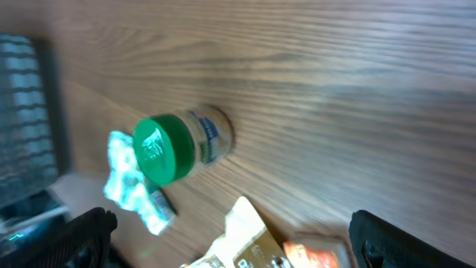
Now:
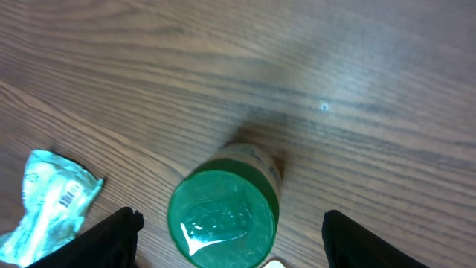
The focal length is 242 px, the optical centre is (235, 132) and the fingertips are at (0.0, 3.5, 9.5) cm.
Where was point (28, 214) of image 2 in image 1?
[112, 169]
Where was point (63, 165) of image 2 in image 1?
[125, 139]
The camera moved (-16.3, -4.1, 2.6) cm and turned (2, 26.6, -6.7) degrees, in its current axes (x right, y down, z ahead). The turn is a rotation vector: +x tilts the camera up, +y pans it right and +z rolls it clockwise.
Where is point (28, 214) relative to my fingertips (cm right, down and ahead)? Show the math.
Match in image 1: (112, 169)
Lens distortion: small
With the camera's turn undone = (112, 169) rotated by (-2, -26.6, 6.7) degrees = (-102, 168)
Disparity in x = -102 − 28 = -130 px
Pixels from centre = -102 − 235 = -337 px
Depth = (focal length × move right − pixels from centre × move ahead) ÷ disparity = (242 × (-16.3) − (-337) × 2.6) ÷ (-130) = (-3944.6 − (-876.2)) ÷ (-130) = -3068.4 ÷ (-130) = 23.6 cm
Right of the camera ≈ -20.5 cm
Down from the camera ≈ 8.0 cm
From the fingertips = (right, down, depth) − fingertips = (-20.5, 8.0, 23.6) − (0.0, 3.5, 9.5) = (-20.5, 4.5, 14.1) cm
Between the fingers? no
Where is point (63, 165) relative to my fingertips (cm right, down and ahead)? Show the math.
Match in image 1: (125, 139)
Lens distortion: small
With the camera's turn undone = (125, 139) rotated by (-2, -26.6, 6.7) degrees = (-65, 125)
Disparity in x = -65 − 63 = -128 px
Pixels from centre = -65 − 235 = -300 px
Depth = (focal length × move right − pixels from centre × move ahead) ÷ disparity = (242 × (-16.3) − (-300) × 2.6) ÷ (-128) = (-3944.6 − (-780)) ÷ (-128) = -3164.6 ÷ (-128) = 24.7 cm
Right of the camera ≈ -17.8 cm
Down from the camera ≈ 3.4 cm
From the fingertips = (right, down, depth) − fingertips = (-17.8, 3.4, 24.7) − (0.0, 3.5, 9.5) = (-17.8, -0.1, 15.2) cm
Between the fingers? no
